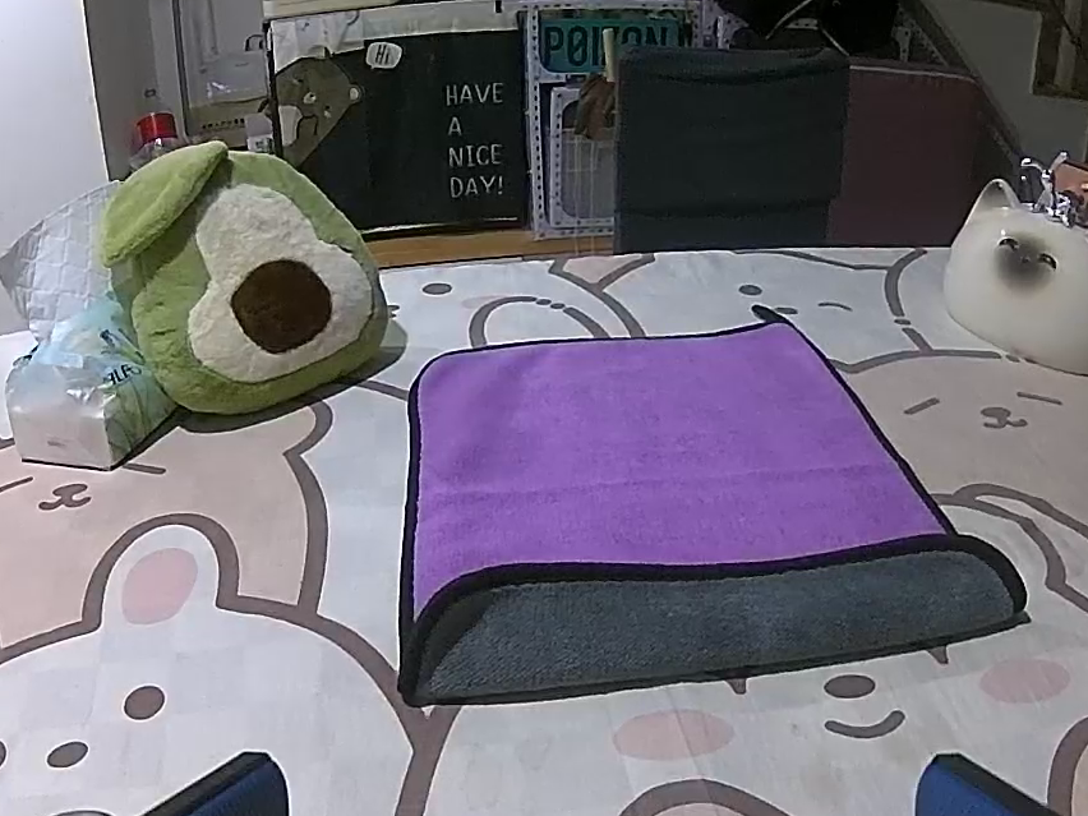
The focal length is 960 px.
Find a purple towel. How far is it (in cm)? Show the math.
Location: (614, 510)
Edges: (407, 533), (913, 480)
Apparent size = √((913 - 407)² + (533 - 480)²) = 509 px
Actual size ≈ 29.0 cm
Depth = focal length · actual size / apparent size = 960 · 29.0 / 509 = 54.7 cm
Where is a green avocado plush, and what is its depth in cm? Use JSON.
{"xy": [253, 296], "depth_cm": 56.8}
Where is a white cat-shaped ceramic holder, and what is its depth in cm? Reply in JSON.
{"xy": [1047, 290], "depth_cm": 64.8}
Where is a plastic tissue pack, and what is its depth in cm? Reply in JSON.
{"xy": [90, 400], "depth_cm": 52.8}
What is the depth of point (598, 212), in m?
2.257
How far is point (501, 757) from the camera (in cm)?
38.2
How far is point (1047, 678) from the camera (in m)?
0.416
